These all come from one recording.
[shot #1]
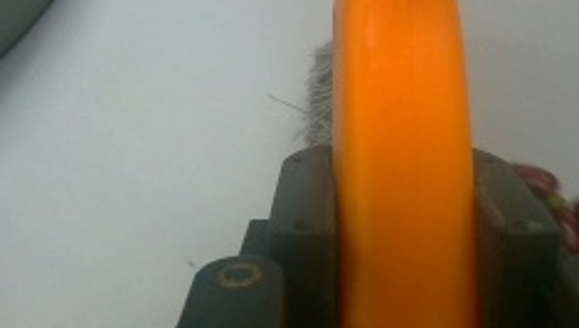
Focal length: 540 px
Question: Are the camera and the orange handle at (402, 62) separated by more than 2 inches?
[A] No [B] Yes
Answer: B

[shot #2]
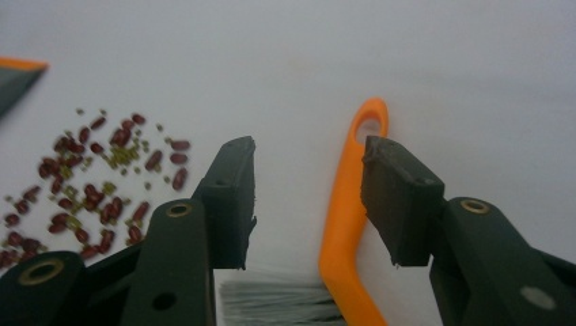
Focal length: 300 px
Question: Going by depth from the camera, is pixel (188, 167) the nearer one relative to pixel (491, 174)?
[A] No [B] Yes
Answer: A

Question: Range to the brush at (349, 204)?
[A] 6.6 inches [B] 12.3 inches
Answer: A

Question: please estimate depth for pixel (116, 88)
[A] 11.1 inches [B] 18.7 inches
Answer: A

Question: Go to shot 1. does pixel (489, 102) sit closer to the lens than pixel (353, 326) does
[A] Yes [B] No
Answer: B

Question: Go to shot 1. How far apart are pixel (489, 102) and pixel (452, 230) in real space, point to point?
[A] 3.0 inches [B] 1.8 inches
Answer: A

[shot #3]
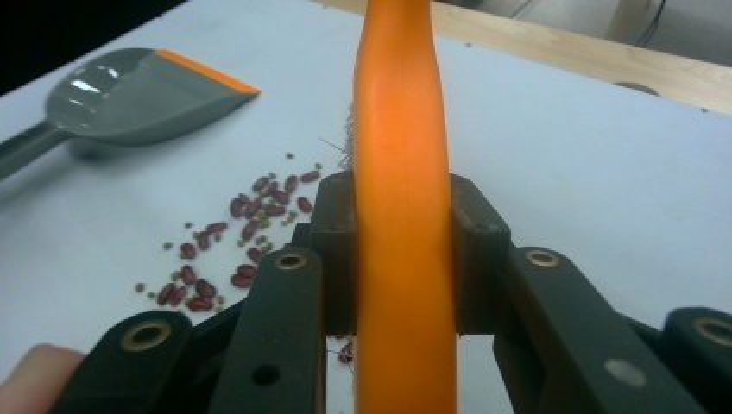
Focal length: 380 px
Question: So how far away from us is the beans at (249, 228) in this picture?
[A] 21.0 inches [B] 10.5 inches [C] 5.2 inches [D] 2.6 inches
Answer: B

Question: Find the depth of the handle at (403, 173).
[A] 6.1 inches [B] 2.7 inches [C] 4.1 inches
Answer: B

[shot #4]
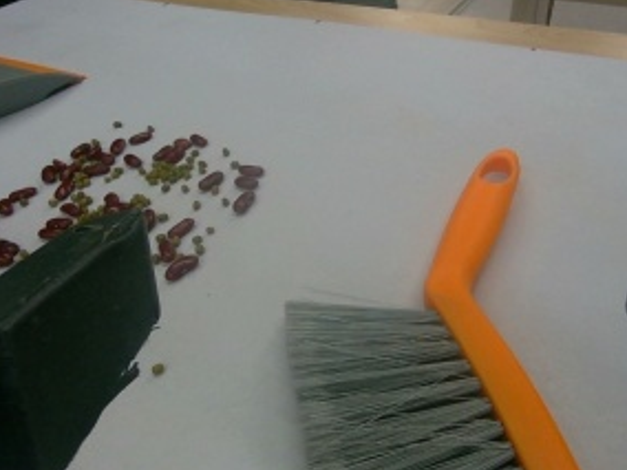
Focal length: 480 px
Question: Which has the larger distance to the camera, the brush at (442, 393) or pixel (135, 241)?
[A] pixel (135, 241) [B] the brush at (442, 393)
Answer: B

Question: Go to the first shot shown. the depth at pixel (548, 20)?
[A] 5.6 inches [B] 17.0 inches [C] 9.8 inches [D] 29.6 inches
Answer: A

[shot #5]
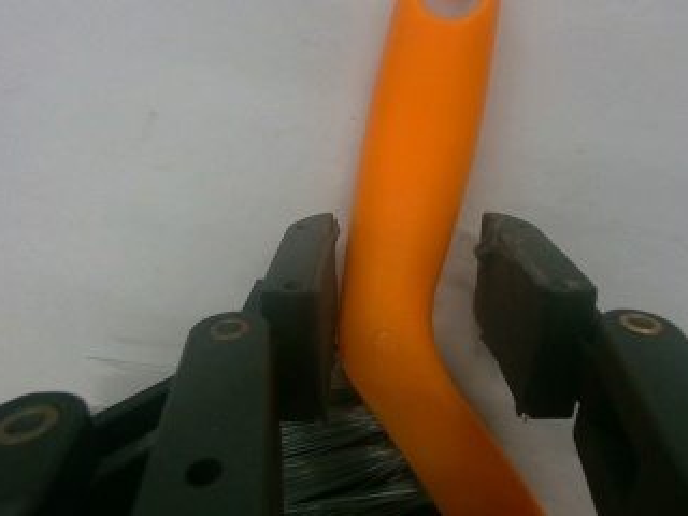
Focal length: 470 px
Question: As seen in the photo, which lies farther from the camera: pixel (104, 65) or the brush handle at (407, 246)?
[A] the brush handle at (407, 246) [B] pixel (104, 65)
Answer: B

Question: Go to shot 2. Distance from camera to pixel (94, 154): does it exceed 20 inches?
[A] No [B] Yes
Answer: A

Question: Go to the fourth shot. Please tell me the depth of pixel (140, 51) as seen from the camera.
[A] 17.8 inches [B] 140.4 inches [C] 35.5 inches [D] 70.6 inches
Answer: A

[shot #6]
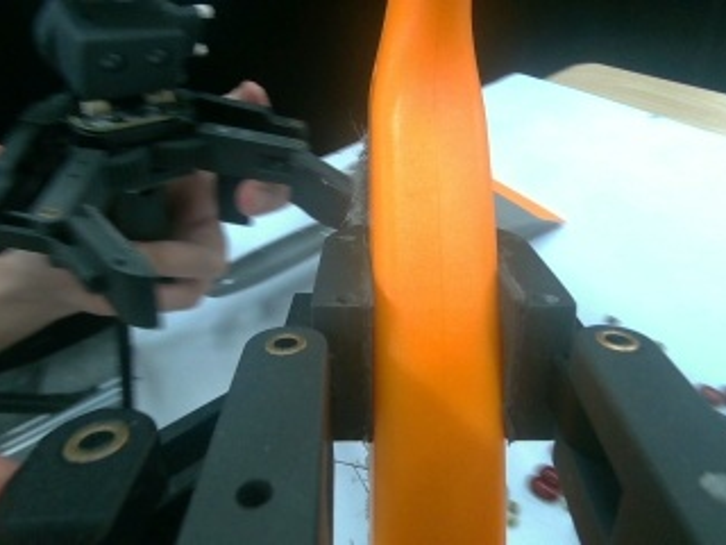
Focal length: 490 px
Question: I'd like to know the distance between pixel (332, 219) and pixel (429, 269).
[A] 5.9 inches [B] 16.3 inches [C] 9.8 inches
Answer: A

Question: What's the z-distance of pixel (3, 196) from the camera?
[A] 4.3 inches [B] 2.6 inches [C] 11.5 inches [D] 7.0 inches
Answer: D

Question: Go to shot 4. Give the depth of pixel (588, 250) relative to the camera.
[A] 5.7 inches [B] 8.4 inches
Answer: B

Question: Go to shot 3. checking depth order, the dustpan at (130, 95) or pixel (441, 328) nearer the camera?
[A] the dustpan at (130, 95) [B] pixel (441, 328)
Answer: B

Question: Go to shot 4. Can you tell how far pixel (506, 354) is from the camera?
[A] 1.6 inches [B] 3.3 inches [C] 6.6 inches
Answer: C

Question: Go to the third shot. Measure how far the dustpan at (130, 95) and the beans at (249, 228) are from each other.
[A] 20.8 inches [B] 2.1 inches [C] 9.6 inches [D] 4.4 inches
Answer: C

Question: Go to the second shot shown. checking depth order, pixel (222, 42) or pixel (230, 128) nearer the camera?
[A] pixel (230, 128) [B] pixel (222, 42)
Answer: A

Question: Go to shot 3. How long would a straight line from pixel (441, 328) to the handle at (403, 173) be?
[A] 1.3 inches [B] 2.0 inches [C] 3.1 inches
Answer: A

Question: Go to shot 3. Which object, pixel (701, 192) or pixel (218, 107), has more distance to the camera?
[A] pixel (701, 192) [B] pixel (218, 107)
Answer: B

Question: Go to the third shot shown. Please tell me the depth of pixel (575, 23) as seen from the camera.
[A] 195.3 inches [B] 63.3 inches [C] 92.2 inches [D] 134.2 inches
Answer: B

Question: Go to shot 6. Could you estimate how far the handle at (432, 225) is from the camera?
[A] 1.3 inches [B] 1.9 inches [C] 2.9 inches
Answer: C

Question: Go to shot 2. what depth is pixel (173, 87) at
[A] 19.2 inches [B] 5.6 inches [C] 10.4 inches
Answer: C

